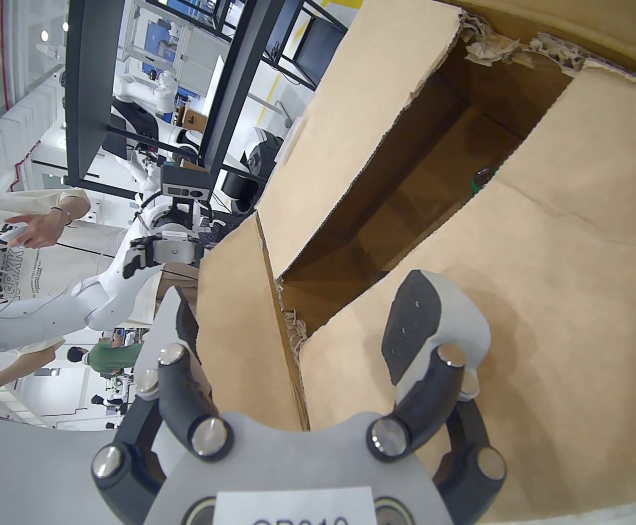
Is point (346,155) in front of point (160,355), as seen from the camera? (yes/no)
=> No
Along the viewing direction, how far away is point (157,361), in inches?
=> 3.1
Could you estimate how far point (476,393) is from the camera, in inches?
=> 2.8
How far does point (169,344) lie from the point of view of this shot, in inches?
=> 3.2
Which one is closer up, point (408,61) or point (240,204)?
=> point (408,61)
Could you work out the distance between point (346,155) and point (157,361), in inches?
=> 6.2
